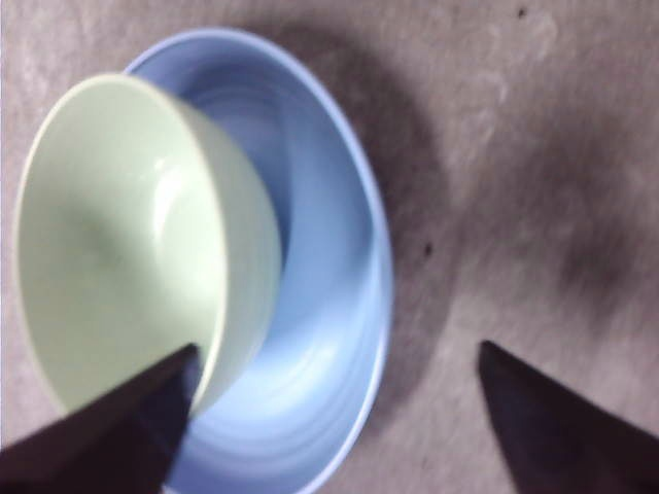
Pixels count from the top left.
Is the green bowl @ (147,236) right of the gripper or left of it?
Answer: To bring the tool in line with the green bowl @ (147,236), nudge it left.
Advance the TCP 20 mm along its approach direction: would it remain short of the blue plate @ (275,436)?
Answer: yes
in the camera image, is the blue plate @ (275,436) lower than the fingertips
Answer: Yes.
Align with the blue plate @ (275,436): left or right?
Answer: Compared with the jaws, the blue plate @ (275,436) is off to the left.
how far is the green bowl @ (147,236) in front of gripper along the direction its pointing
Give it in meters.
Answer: Looking down the gripper's axis, the fingertips are behind the green bowl @ (147,236) by 0.119 m.
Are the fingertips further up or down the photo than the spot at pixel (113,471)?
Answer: In the photo, the fingertips appear further up.
